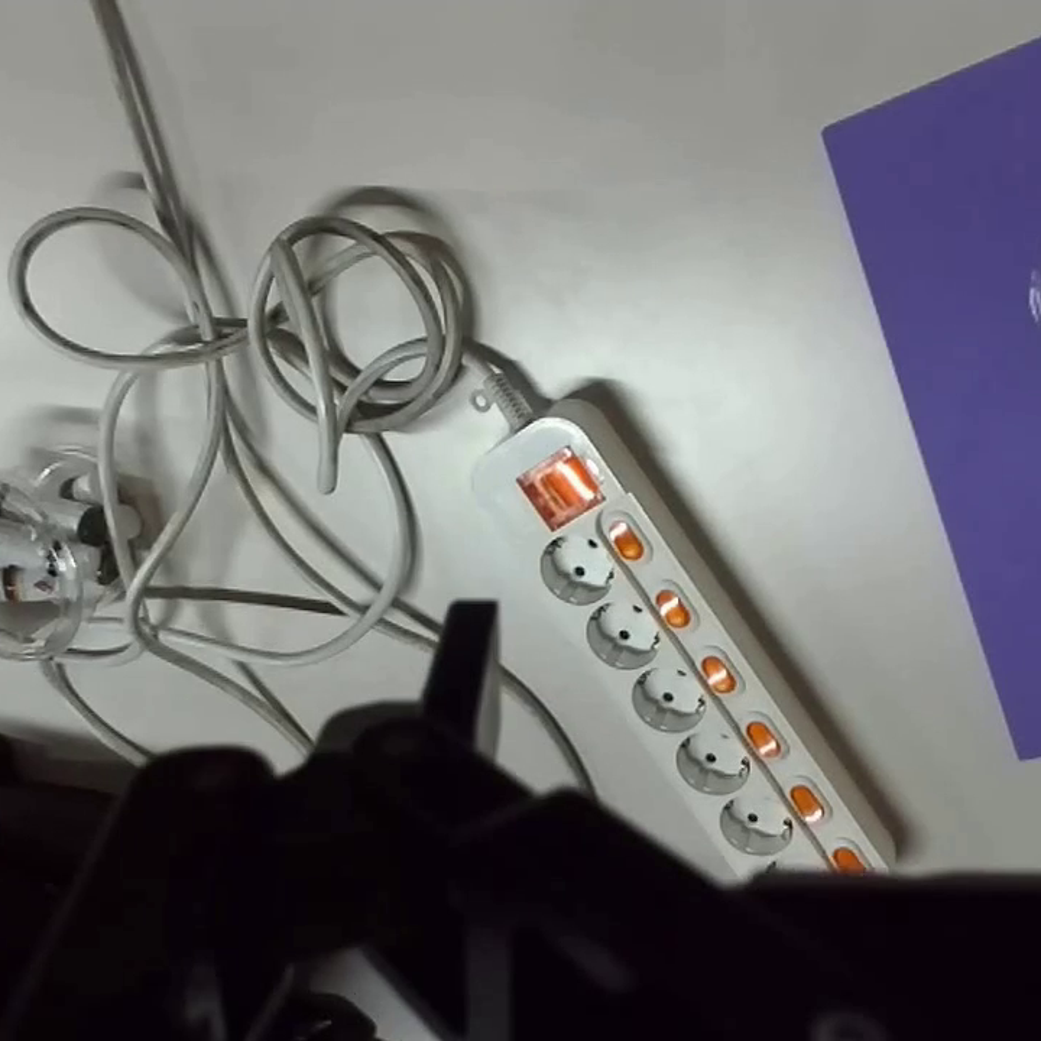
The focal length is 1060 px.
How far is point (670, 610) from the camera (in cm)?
52.6
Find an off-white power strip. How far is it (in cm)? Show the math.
Pixel: (697, 691)
Opposite edges: (614, 711), (742, 621)
Size in pixels = √((742 − 614)² + (711 − 621)²) = 156 px
Real size ≈ 8.2 cm
Depth = focal length × real size / size in pixels = 1060 × 8.2 / 156 = 55.7 cm
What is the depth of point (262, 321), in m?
0.56
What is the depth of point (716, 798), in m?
0.56
